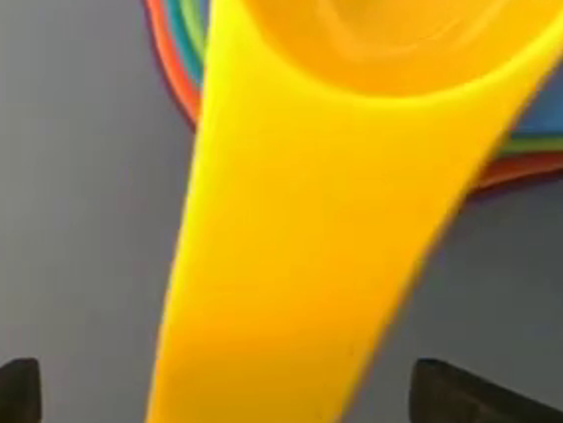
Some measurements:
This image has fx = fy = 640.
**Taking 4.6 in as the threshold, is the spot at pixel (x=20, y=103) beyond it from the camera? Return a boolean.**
true

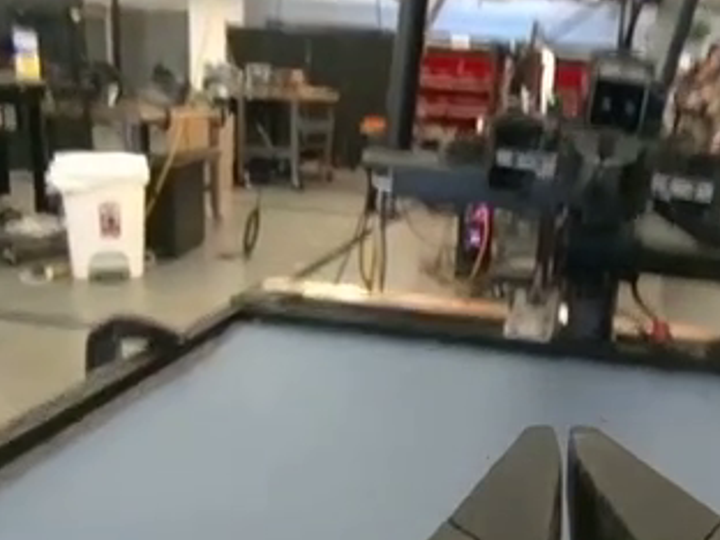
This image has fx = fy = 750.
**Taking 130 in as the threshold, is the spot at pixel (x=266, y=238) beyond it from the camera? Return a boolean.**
true

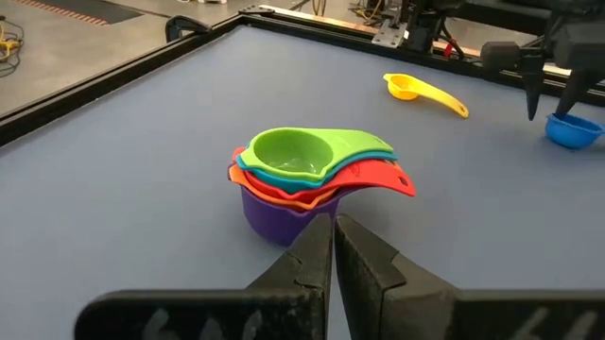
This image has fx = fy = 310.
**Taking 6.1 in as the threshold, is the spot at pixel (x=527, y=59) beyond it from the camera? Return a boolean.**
true

